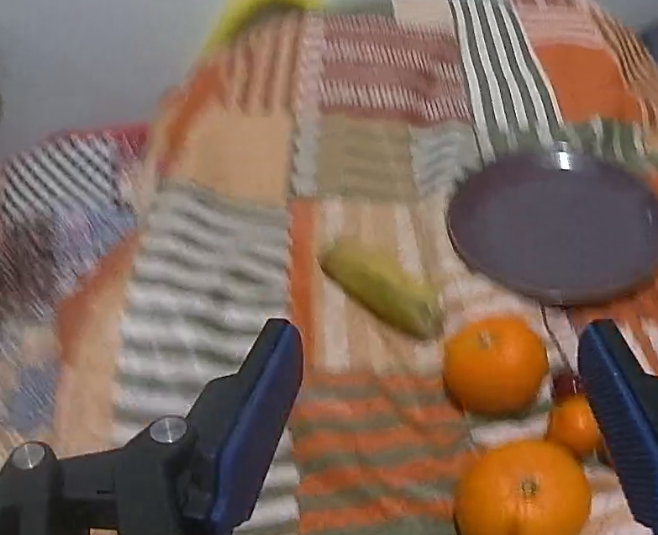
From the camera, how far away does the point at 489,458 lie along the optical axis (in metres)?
0.23

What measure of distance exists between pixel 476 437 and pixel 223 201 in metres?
0.29

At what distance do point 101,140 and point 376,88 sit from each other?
504 mm

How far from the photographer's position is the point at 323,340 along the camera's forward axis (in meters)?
0.36

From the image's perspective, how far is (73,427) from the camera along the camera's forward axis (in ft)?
0.97

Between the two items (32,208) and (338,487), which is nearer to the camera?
(338,487)

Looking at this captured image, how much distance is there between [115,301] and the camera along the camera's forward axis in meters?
0.35

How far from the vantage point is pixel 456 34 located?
24.61 inches

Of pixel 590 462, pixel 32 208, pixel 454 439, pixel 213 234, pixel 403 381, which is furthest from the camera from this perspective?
pixel 32 208

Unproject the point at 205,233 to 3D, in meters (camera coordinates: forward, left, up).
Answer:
(0.412, 0.101, 0.025)

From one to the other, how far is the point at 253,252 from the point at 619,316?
285 millimetres

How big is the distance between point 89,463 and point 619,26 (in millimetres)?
869

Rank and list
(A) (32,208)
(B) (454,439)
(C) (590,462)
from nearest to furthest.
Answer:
(C) (590,462) < (B) (454,439) < (A) (32,208)

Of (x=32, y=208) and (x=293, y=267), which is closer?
(x=293, y=267)

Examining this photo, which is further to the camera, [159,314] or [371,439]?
[159,314]

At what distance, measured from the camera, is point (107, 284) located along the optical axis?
1.180ft

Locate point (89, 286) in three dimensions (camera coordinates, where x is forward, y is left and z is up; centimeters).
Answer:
(36.9, 18.6, -2.0)

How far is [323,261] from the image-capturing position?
40.9 cm

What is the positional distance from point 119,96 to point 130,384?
127.5 cm

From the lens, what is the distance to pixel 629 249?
368mm

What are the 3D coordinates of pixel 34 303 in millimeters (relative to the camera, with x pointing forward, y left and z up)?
(706, 460, -69)

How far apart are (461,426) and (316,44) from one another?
0.46 m

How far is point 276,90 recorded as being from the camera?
54.1cm
